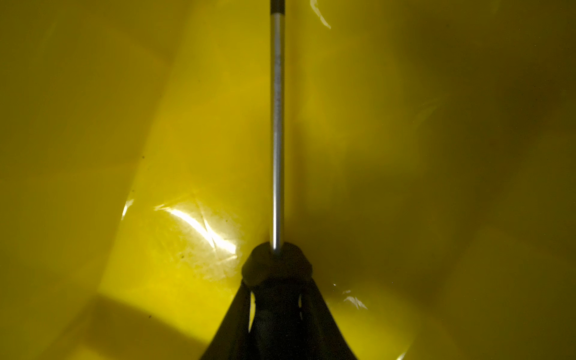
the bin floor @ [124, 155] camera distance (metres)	0.088
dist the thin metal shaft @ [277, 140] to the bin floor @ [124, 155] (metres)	0.067
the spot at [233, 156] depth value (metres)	0.095
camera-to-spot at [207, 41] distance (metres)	0.087
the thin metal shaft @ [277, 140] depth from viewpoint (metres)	0.082
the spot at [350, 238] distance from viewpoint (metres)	0.099
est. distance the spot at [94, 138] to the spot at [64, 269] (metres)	0.056
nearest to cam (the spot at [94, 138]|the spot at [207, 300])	spot at [94, 138]
